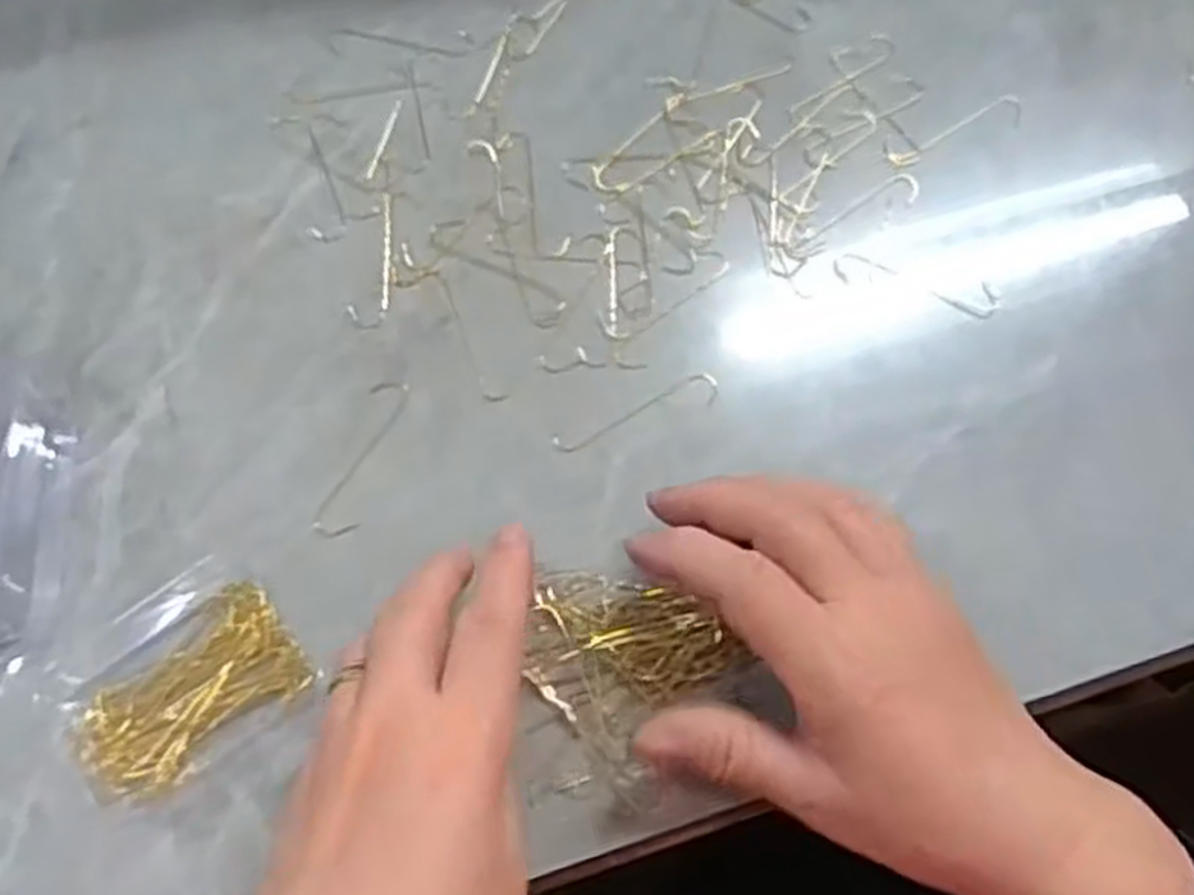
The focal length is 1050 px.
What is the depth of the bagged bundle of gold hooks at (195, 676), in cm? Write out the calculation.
Edges: (84, 769), (284, 622)
Actual size ≈ 8.1 cm
Size in the image = sqrt((284 - 84)^2 + (769 - 622)^2) = 248 px
Distance = focal length * actual size / size in the image = 1050 * 8.1 / 248 = 34.3 cm
